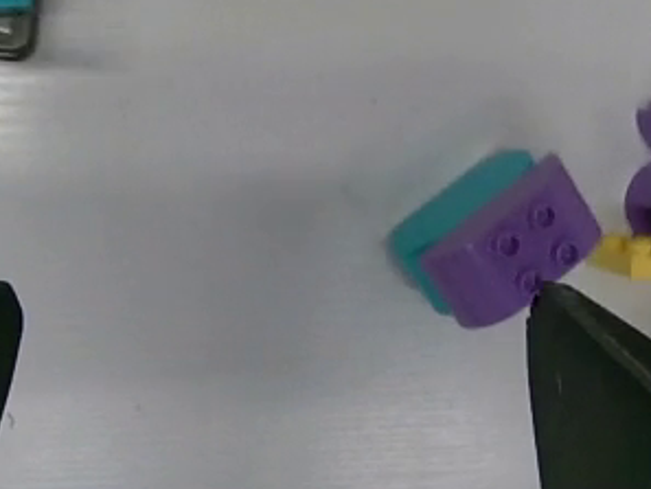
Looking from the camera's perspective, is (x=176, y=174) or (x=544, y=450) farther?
(x=176, y=174)

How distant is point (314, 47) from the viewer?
1.045ft

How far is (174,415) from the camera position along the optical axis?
32.4 cm

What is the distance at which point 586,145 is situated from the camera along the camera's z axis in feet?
1.179

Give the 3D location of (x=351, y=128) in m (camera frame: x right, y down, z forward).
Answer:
(0.010, -0.044, 0.328)

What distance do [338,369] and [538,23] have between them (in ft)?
0.521

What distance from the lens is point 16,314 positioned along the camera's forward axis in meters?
0.146

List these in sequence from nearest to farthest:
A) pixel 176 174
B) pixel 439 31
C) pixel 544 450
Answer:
1. pixel 544 450
2. pixel 176 174
3. pixel 439 31

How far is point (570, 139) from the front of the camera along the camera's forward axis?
0.357 meters

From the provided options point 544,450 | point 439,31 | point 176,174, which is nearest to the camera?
point 544,450

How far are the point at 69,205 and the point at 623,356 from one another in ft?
0.762

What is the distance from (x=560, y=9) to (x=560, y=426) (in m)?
0.258

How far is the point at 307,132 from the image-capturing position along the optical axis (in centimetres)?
32.3

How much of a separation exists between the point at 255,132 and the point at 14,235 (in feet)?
0.307

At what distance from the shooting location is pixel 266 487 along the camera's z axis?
340mm

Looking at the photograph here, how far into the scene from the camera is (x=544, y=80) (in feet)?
1.146

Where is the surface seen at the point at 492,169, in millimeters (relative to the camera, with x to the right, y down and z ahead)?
(63, -28, 329)

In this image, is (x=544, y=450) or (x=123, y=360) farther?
(x=123, y=360)

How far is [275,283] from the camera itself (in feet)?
1.077

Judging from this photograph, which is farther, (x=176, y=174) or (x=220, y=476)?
(x=220, y=476)

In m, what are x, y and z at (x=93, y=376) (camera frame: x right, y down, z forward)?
(-0.085, 0.048, 0.312)

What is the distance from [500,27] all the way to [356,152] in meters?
0.077

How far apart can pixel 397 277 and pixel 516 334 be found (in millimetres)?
60
